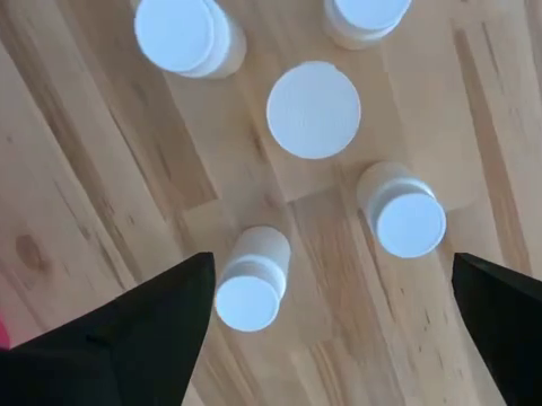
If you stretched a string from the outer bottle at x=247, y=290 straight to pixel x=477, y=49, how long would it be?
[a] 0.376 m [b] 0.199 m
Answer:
[b] 0.199 m
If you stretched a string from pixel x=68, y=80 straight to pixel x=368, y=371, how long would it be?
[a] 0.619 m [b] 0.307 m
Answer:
[b] 0.307 m
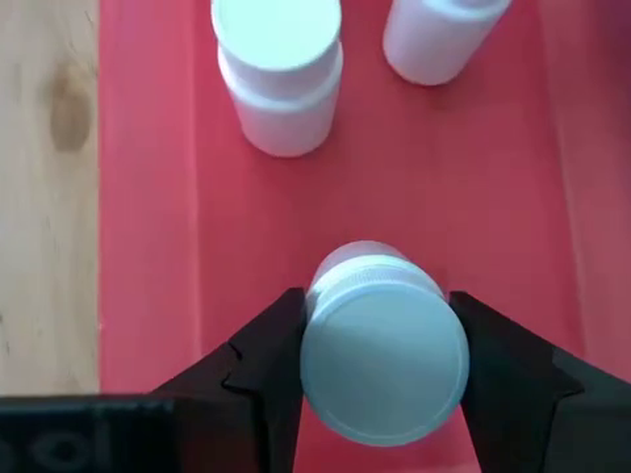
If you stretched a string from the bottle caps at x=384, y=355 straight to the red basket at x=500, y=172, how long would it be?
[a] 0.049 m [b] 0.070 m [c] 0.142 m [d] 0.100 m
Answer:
[c] 0.142 m
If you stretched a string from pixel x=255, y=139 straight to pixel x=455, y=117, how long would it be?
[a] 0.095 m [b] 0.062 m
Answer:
[a] 0.095 m
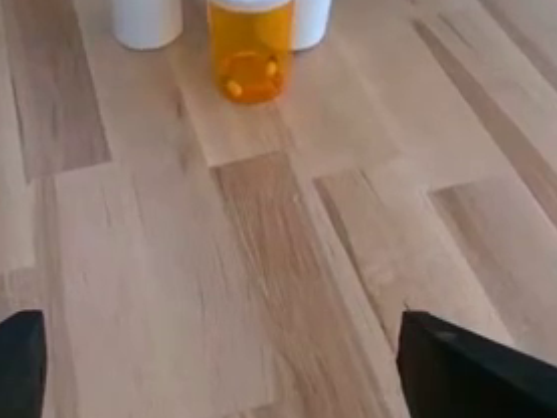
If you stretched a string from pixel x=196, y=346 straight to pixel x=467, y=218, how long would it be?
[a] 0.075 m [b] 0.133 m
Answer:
[b] 0.133 m
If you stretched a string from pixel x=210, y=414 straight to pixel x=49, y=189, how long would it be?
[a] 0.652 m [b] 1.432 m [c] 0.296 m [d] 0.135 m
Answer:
[d] 0.135 m
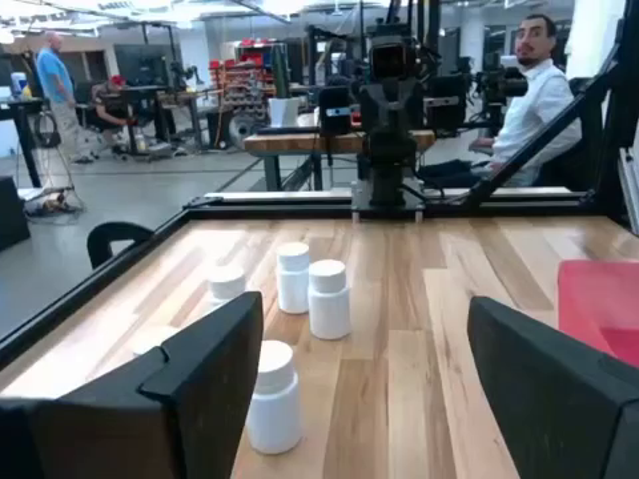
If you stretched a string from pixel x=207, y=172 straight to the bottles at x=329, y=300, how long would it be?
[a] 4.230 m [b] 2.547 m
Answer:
[a] 4.230 m
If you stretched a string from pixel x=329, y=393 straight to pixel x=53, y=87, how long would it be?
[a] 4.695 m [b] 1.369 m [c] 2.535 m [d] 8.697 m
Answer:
[a] 4.695 m
